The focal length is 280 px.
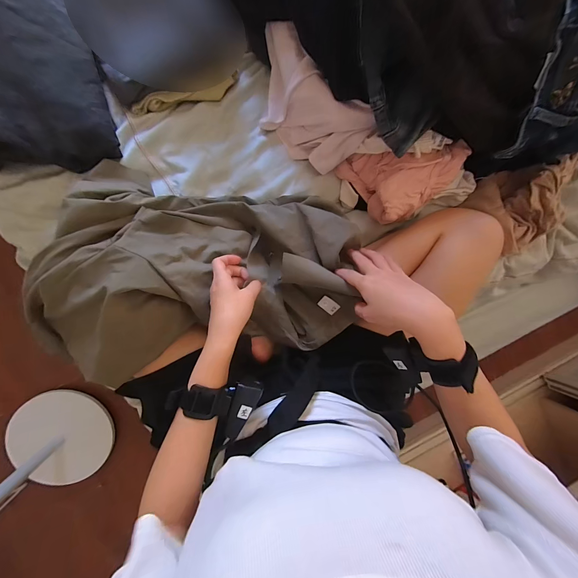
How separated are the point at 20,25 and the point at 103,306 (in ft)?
1.209

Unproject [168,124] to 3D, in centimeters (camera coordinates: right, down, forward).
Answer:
(-18.6, -25.3, 42.6)

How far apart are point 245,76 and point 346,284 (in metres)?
0.371

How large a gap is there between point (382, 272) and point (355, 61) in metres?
0.277

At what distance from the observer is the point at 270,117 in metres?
0.447

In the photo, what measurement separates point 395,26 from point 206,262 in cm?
36.8

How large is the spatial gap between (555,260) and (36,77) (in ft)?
2.927

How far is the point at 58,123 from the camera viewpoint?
1.183 feet

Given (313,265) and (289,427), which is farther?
(313,265)

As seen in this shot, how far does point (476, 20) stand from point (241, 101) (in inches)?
12.59

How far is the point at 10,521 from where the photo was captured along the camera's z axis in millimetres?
907

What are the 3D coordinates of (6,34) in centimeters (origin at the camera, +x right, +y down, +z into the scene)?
(-34.7, -31.2, 33.9)

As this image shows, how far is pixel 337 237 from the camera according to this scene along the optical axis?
41.1 cm

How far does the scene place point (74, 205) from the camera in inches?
13.21

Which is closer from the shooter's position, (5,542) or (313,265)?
(313,265)

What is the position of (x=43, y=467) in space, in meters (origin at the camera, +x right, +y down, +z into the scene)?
(-0.757, 0.552, 0.855)

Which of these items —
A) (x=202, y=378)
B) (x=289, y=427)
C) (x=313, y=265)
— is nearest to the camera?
(x=202, y=378)

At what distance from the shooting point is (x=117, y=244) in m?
0.340

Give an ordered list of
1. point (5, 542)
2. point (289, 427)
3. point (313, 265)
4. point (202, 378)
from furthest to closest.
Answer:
1. point (5, 542)
2. point (313, 265)
3. point (289, 427)
4. point (202, 378)

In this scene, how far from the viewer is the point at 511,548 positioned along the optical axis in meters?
0.184

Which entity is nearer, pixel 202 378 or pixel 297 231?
pixel 202 378

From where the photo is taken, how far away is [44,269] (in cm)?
32.7

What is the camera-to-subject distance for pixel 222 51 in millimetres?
423
